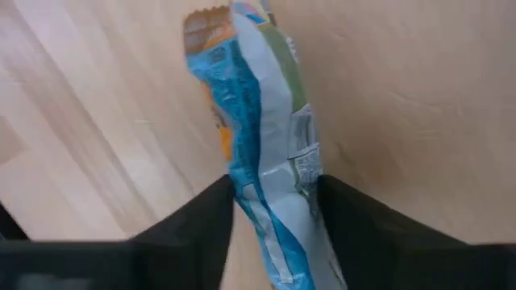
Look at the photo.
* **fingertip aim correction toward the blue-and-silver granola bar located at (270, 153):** left 0.006 m and up 0.024 m
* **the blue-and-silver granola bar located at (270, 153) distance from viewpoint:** 0.082 m
